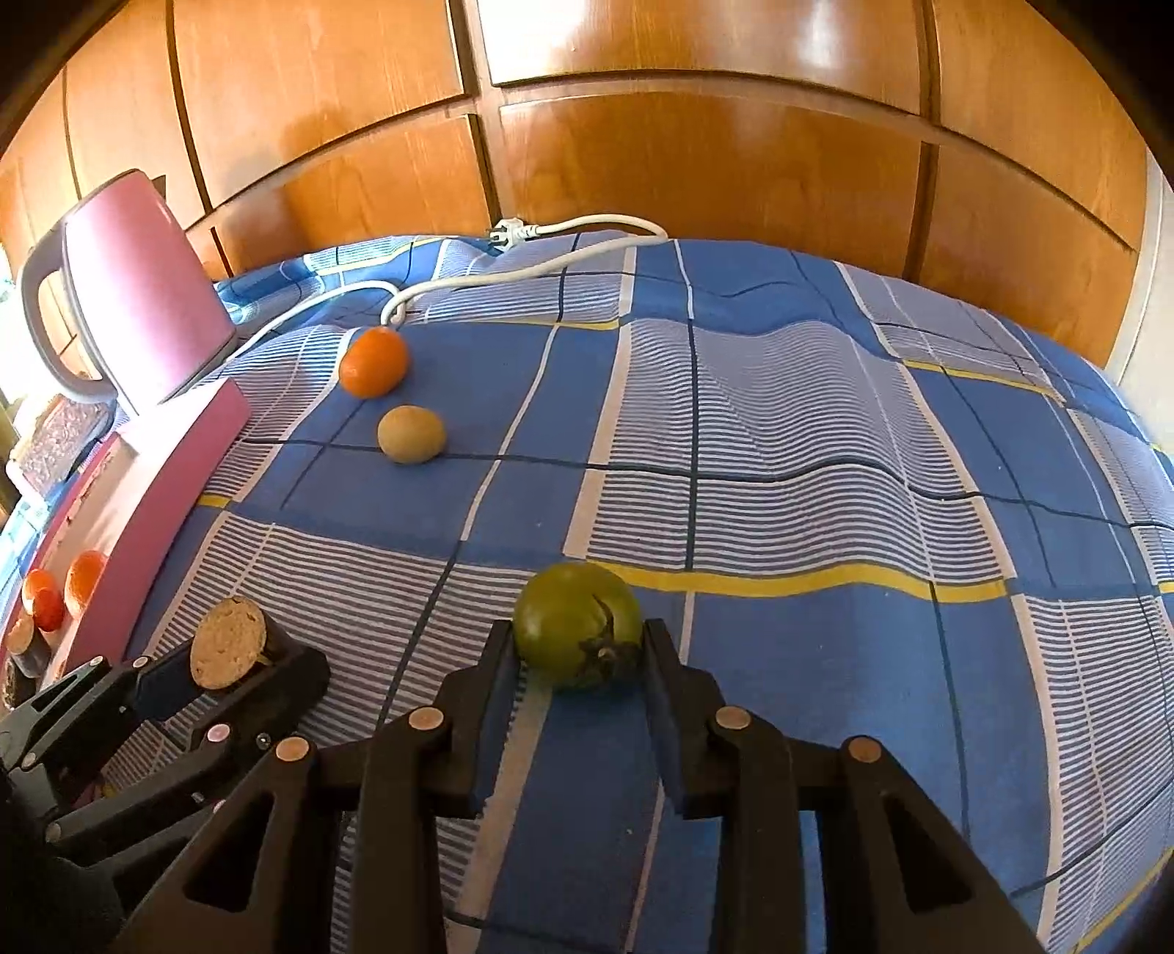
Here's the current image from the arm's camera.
more distant of the green tomato at (577, 635) / the cloth at (807, 468)	the cloth
